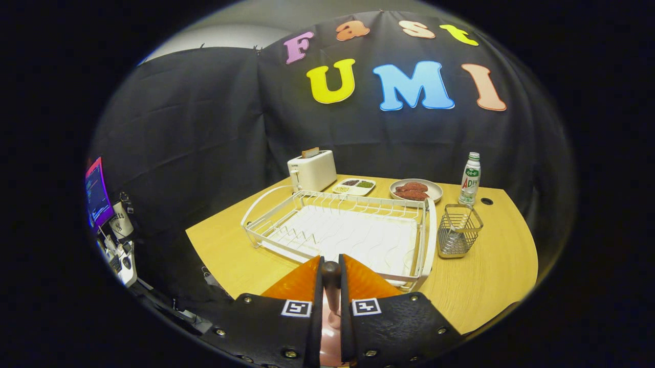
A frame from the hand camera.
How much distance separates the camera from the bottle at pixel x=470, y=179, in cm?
39.4 cm.
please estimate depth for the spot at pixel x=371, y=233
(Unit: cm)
39.1 cm.
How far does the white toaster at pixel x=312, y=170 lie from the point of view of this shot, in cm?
63.6 cm.
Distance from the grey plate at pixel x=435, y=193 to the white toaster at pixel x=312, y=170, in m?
0.480 m.
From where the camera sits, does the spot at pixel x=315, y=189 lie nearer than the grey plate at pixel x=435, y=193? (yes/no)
No.
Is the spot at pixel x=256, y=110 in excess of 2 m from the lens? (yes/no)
No.
